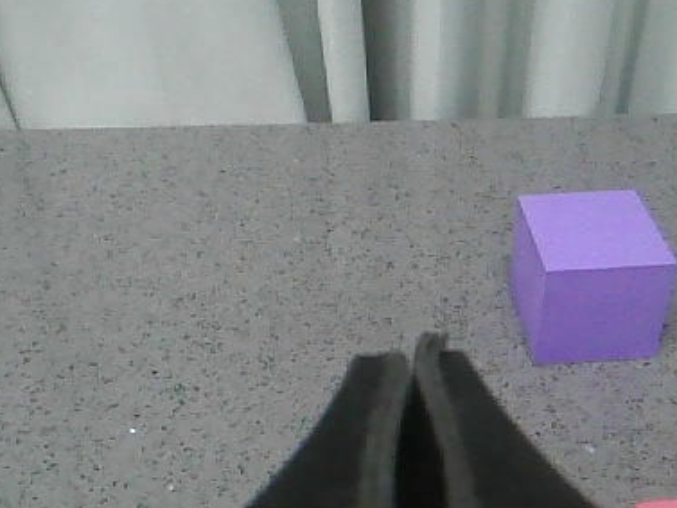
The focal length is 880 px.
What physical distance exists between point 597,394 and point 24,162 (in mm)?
390

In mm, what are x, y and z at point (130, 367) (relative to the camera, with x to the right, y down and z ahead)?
(-100, 54, 438)

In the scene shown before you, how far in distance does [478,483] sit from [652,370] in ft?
1.182

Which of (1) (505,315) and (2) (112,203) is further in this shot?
(2) (112,203)

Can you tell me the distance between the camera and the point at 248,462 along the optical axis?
0.388 meters

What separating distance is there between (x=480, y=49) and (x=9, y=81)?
12.70 inches

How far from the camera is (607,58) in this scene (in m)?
0.616

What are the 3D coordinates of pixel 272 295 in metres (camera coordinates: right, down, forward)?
(-0.035, 0.022, 0.474)

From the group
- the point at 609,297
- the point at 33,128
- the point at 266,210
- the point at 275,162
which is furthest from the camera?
the point at 33,128

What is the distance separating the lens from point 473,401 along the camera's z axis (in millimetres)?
103

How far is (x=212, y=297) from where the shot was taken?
18.70 inches

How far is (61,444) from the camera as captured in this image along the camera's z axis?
40.2 centimetres

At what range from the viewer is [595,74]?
23.86 inches

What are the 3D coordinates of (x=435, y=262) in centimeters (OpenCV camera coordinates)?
(5.4, 0.5, 48.7)

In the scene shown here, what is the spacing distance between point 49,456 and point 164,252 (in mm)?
143

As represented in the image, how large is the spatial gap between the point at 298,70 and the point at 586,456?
34.9cm

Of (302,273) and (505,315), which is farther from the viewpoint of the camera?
(302,273)

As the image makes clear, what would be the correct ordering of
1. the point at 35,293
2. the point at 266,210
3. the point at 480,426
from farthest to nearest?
the point at 266,210
the point at 35,293
the point at 480,426

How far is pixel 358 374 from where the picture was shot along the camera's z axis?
112mm

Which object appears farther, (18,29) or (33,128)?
(33,128)

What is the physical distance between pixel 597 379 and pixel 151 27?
1.177 feet

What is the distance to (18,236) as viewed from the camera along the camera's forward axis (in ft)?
1.723

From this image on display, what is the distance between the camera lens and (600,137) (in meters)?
0.587
